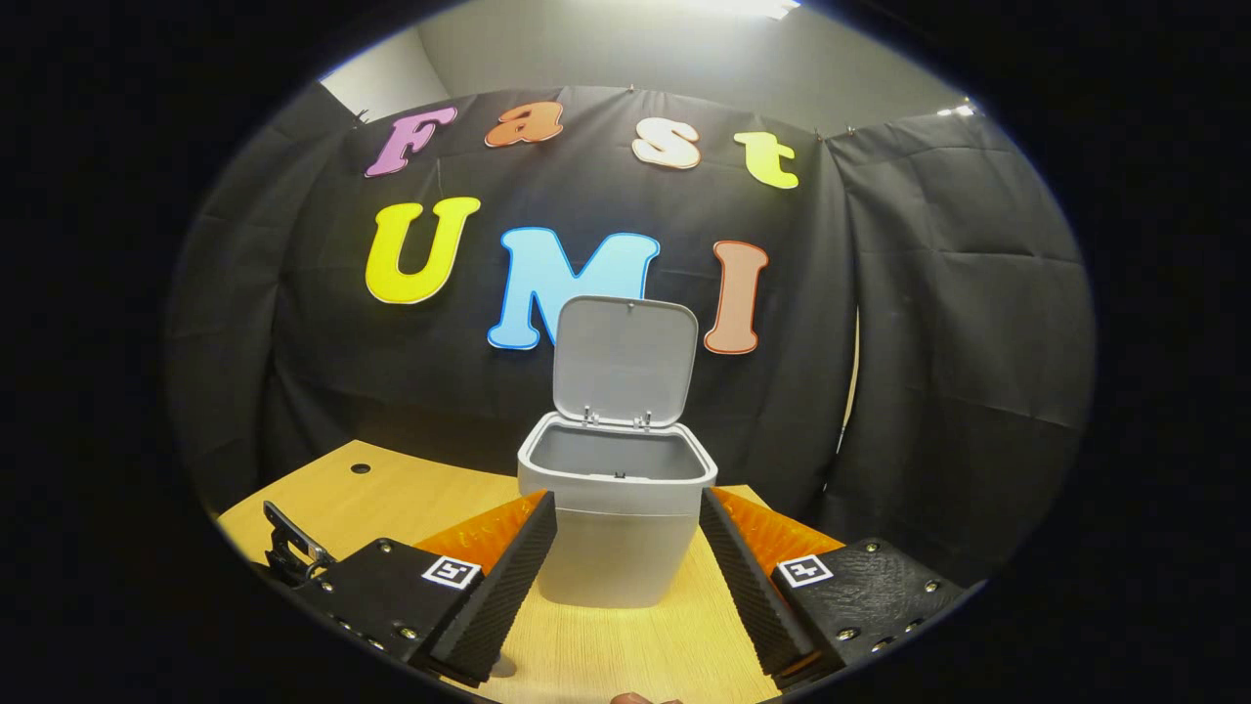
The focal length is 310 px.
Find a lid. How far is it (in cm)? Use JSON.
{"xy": [627, 338], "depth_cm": 40.3}
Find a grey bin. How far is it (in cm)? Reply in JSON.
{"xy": [610, 451], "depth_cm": 43.6}
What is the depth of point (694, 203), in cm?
63.0
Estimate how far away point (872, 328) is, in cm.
58.3
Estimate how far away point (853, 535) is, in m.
0.530
